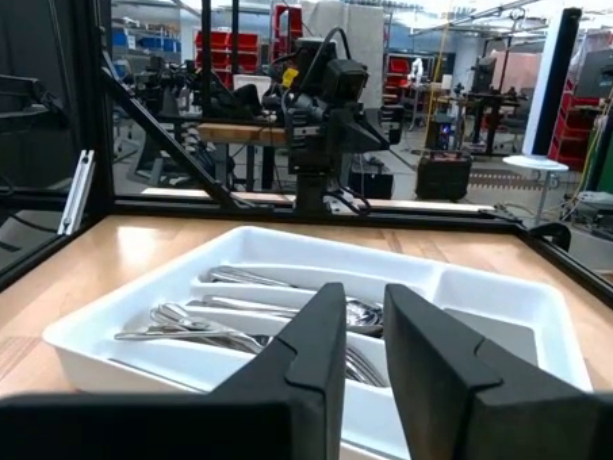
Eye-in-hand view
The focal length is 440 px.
Give me the range from the camera to point x=498, y=58. Give it in m. Just the number. -> 4.31
Work out whether point x=20, y=58 or point x=430, y=30 is the more distant one. -> point x=430, y=30
Find the distance between point x=430, y=272 and the camera. Give it in m. Just the number. -> 0.50
Which is farther from the spot the photo was taken from, point x=525, y=43 or point x=356, y=133? -> point x=525, y=43
Please report the distance between the lens and point x=491, y=72. Give it in m. Just the number. -> 4.34
Distance from point x=491, y=72 to point x=498, y=58, in m? Just the number. -> 0.14
